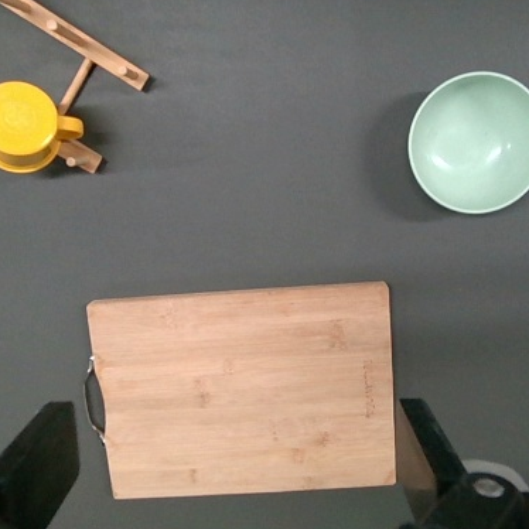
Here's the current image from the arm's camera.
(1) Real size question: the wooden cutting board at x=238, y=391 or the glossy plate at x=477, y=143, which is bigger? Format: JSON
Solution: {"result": "wooden cutting board"}
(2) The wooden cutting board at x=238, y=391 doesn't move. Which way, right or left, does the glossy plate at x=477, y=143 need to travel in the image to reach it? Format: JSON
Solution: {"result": "left"}
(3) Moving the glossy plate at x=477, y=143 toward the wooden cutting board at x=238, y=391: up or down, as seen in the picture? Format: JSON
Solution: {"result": "down"}
